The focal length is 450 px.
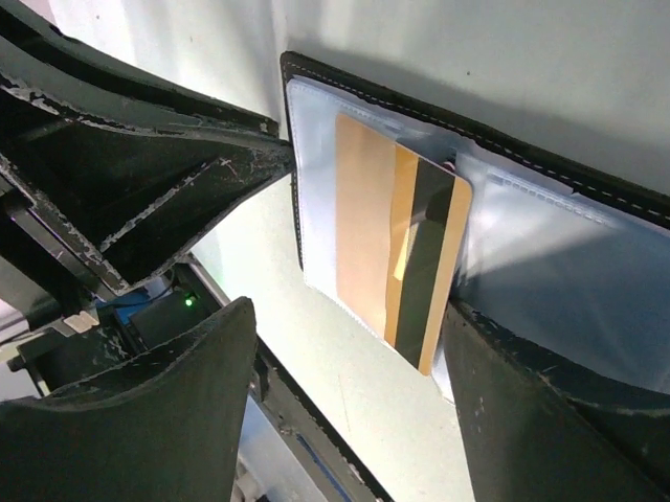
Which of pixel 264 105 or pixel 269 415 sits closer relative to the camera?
pixel 264 105

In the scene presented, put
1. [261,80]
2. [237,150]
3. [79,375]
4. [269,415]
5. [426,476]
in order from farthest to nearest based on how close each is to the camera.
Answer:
[269,415]
[79,375]
[426,476]
[261,80]
[237,150]

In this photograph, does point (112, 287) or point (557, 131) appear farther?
point (112, 287)

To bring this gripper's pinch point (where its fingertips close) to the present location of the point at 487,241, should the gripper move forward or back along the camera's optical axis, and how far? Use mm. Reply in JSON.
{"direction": "back", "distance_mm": 33}

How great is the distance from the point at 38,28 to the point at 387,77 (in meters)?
0.104

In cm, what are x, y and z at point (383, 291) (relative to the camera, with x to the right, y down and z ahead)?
(1.8, 1.5, 16.5)

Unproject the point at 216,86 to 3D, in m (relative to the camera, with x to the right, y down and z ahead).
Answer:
(-0.057, -0.080, 0.219)

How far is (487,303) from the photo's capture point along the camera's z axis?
127 millimetres

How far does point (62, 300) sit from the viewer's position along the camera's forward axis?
14.0cm

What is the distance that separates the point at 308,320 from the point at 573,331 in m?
0.172

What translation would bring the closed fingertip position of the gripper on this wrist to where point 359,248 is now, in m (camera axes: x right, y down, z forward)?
(0.005, -0.019, 0.017)

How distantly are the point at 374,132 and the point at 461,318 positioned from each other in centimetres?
6.0

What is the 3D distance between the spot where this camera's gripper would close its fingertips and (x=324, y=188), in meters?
0.046

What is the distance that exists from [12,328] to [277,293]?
587 mm

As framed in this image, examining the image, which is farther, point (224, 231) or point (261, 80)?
point (224, 231)

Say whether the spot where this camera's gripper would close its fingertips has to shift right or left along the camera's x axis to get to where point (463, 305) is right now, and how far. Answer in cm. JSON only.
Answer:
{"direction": "right", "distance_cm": 3.3}

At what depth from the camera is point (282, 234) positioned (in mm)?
237

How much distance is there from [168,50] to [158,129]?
140mm

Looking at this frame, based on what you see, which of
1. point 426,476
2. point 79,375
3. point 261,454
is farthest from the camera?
point 261,454

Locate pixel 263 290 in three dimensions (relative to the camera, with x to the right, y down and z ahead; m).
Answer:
(-0.047, 0.026, 0.300)

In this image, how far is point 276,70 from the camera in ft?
0.565

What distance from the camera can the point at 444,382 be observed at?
0.165 metres

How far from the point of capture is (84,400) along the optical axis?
0.066 m

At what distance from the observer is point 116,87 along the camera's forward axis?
0.147 meters

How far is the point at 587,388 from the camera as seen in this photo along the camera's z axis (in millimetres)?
73

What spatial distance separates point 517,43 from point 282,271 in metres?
0.188

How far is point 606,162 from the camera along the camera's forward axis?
91 mm
